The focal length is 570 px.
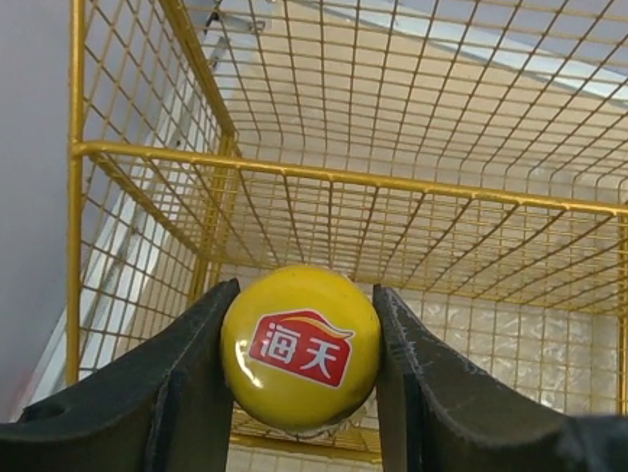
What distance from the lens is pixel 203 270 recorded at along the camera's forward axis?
1.173 feet

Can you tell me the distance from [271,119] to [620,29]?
234 millimetres

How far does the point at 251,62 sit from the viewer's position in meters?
0.390

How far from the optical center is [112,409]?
0.076m

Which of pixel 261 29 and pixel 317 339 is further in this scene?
pixel 261 29

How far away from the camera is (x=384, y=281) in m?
0.350

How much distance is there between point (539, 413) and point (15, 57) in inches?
11.33

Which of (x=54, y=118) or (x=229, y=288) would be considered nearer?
(x=229, y=288)

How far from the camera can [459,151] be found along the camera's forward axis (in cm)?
36.1

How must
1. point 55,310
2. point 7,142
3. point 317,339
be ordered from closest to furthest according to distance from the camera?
point 317,339 → point 7,142 → point 55,310

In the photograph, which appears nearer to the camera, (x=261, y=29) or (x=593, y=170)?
(x=593, y=170)

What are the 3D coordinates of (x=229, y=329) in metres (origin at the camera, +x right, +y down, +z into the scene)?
(-0.017, 0.019, 0.117)

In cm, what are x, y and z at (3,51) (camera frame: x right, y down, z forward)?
(-14.6, -8.7, 26.5)

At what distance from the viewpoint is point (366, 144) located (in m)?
0.370

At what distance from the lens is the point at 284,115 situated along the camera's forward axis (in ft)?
1.200

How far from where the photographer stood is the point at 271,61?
1.282 feet

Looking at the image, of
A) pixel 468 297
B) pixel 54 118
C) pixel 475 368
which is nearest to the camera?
pixel 475 368

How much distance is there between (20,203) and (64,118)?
54 millimetres

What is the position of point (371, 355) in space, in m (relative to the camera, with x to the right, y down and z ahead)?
(0.012, 0.024, 0.117)

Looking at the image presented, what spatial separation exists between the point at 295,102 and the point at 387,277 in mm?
134

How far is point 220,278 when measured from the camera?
35.8 centimetres

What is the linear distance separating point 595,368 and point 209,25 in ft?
1.113

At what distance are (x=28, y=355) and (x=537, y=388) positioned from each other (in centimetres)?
31.4
